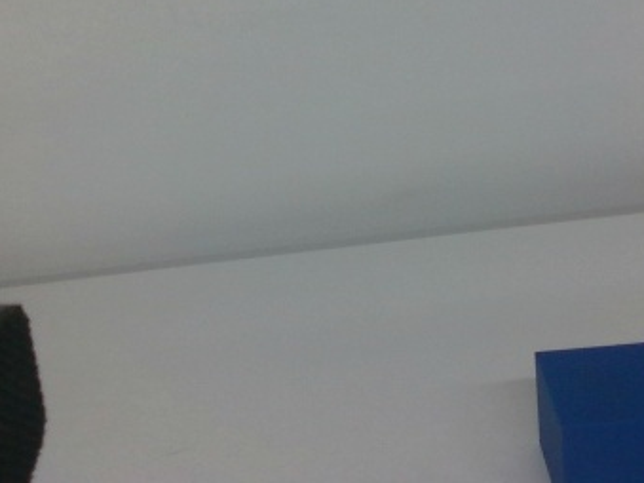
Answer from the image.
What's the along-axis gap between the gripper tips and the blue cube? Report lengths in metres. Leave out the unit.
0.170
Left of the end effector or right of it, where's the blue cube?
right
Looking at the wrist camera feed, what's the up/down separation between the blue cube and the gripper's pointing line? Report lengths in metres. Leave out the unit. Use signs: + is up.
-0.148
